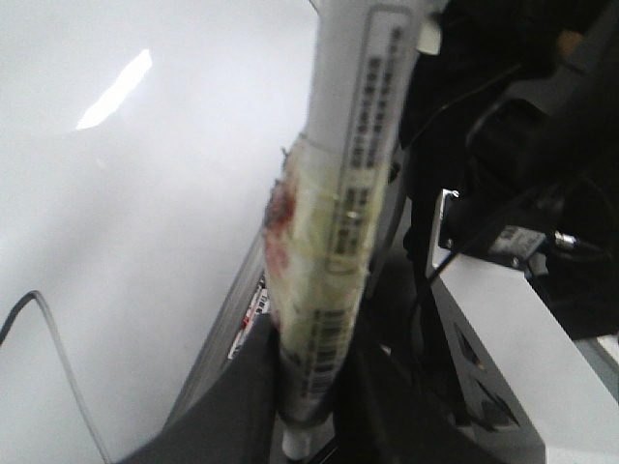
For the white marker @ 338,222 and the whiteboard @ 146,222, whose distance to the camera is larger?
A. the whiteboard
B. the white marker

A

